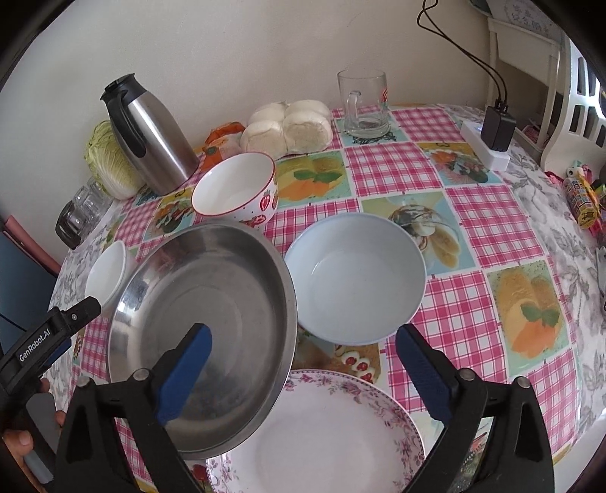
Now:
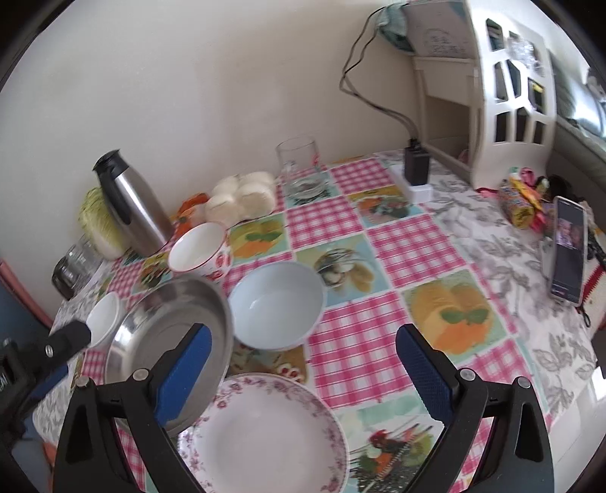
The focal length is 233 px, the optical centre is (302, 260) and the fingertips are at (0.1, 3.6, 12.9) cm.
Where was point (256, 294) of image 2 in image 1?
[323, 253]
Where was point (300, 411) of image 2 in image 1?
[371, 418]
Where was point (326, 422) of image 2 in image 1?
[402, 434]
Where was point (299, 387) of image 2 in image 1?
[376, 391]
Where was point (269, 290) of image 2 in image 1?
[341, 249]
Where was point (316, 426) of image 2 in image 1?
[388, 437]
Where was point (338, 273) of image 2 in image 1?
[418, 236]
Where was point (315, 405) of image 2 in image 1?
[394, 414]
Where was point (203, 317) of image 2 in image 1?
[239, 279]
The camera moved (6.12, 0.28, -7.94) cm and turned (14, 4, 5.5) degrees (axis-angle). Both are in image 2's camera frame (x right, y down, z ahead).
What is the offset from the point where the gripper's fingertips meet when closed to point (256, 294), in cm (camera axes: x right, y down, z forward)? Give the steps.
In image 1: (323, 253)
Lens distortion: small
Without the rotation = (323, 253) rotated by (-14, -4, -5.5) degrees = (309, 309)
Disparity in x = 309 - 256 = 53 px
Pixels from centre = 309 - 302 = 7 px
Depth = (focal length * move right - pixels from centre * move ahead) / disparity = (233 * 6.12 - 7 * (-7.94)) / 53 = (1425.96 - (-55.58)) / 53 = 1481.54 / 53 = 28.0 cm
Right of the camera = (x - centre x) * depth / focal length = (256 - 302) * 28.0 / 233 = -5.5 cm
Down from the camera = (y - centre y) * depth / focal length = (294 - 260) * 28.0 / 233 = 4.1 cm
From the fingertips = (right, down, depth) - fingertips = (-5.5, 4.1, 28.0) - (0.1, 3.6, 12.9) = (-5.6, 0.5, 15.1) cm
Between the fingers? no
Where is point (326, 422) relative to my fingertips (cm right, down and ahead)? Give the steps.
In image 1: (402, 434)
Lens distortion: too large to triangulate
Depth ~ 17.9 cm
Right of the camera ~ 2.3 cm
Down from the camera ~ 15.2 cm
From the fingertips = (right, down, depth) - fingertips = (2.3, 15.2, 17.9) - (0.1, 3.6, 12.9) = (2.2, 11.6, 5.0) cm
Between the fingers? no
